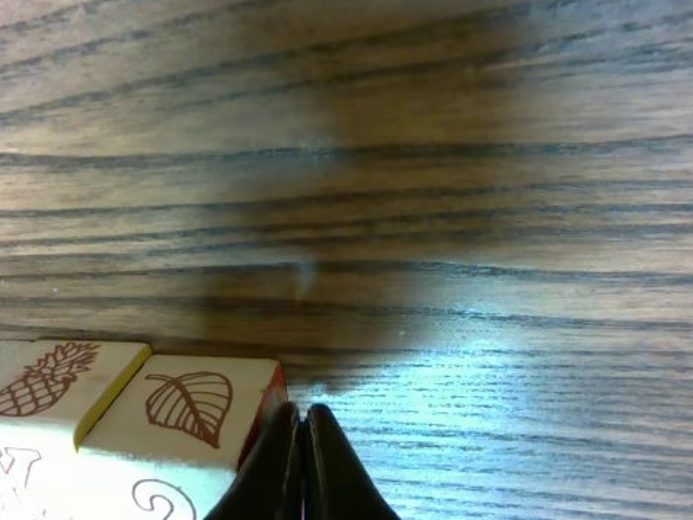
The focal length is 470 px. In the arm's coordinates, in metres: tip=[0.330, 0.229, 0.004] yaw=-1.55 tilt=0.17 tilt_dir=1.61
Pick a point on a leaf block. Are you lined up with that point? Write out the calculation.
Leaf block: at (191, 411)
Where the gripper would land: (307, 391)
Gap right in the image ≈ -0.020 m
Gap up in the image ≈ 0.008 m (as if seen from straight overhead; perspective puts the point's pixel below the landing spot)
Image right, in the arm's axes = (cos(yaw), sin(yaw)) = (cos(-1.55), sin(-1.55)) = (0.021, -1.000)
Image up, in the arm's axes = (-sin(yaw), cos(yaw)) = (1.000, 0.021)
Move = gap right × image right + gap up × image up = -0.020 × (0.021, -1.000) + 0.008 × (1.000, 0.021) = (0.008, 0.020) m
New position = tip + move = (0.330, 0.229) + (0.008, 0.020) = (0.338, 0.249) m
Length of the move = √(0.008² + 0.020²) = 0.022 m
Lined up (within 0.02 m)? 0.022 ≥ 0.02, so no
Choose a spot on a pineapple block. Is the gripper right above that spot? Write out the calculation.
Pineapple block: at (35, 382)
Where the gripper would land: (307, 391)
Gap right in the image ≈ -0.055 m
Gap up in the image ≈ 0.007 m
Image right, in the arm's axes = (cos(yaw), sin(yaw)) = (cos(-1.55), sin(-1.55)) = (0.021, -1.000)
Image up, in the arm's axes = (-sin(yaw), cos(yaw)) = (1.000, 0.021)
Move = gap right × image right + gap up × image up = -0.055 × (0.021, -1.000) + 0.007 × (1.000, 0.021) = (0.006, 0.055) m
New position = tip + move = (0.330, 0.229) + (0.006, 0.055) = (0.336, 0.284) m
Length of the move = √(0.006² + 0.055²) = 0.055 m
Lined up (within 0.02 m)? 0.055 ≥ 0.02, so no
